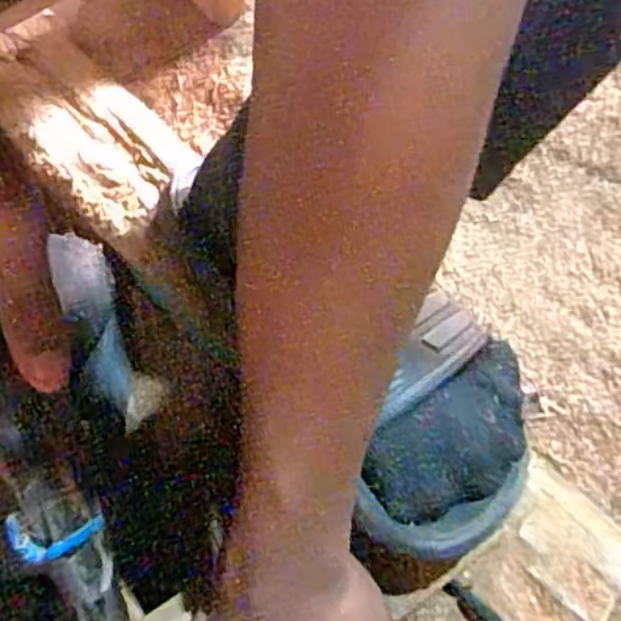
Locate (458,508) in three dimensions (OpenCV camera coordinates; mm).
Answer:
(62, 83, 322)

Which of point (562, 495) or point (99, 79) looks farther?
point (99, 79)

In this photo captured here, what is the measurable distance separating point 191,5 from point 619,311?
379 mm

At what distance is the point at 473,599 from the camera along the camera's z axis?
40.0 centimetres

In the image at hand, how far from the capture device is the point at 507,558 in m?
0.41

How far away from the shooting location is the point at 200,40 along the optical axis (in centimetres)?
55.2

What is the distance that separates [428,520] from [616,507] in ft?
0.60

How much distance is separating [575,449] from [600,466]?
1.6 centimetres

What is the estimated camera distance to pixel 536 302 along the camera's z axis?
0.51 metres

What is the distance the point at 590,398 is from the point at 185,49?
1.240 ft

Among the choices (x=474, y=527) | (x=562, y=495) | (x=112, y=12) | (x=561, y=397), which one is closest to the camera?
(x=474, y=527)

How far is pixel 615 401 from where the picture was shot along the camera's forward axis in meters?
0.48

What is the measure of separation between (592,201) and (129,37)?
367 mm

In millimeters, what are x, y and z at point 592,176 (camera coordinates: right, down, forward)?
(208, -101, 561)

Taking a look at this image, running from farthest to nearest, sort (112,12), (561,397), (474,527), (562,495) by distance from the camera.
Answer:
(112,12) > (561,397) > (562,495) > (474,527)

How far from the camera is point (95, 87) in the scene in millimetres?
496

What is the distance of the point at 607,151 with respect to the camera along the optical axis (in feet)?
1.83

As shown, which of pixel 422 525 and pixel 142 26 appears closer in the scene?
pixel 422 525

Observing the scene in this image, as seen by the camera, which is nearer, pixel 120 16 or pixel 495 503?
pixel 495 503

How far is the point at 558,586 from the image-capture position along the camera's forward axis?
0.40 m

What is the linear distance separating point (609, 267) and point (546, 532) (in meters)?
0.21

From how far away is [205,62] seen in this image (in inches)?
21.77

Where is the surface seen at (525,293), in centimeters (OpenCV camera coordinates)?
(14.5, -1.3, 51.5)
